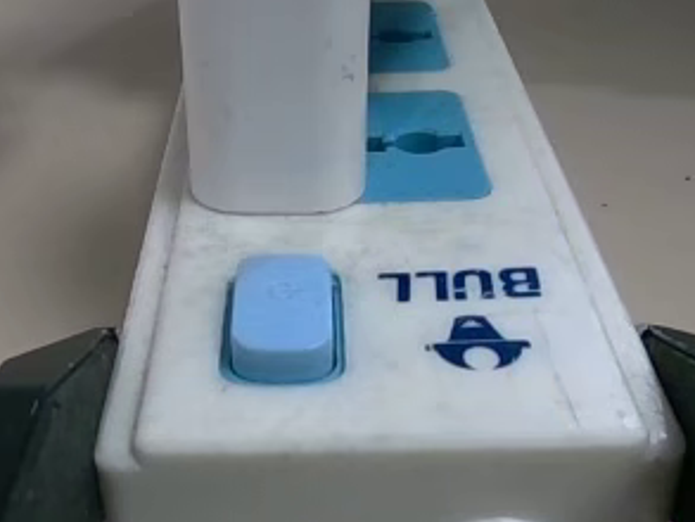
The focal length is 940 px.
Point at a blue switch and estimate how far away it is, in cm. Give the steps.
Pixel: (285, 316)
Edge pixels: (226, 320), (340, 320)
Span in the image = 340 - 226 = 114 px
Physical span: about 1.2 cm
Distance from the camera = focal length * physical span / span in the image = 940 * 1.2 / 114 = 9.9 cm
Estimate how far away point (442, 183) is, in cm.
12.6
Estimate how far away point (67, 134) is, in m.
0.206
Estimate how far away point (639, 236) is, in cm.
17.3
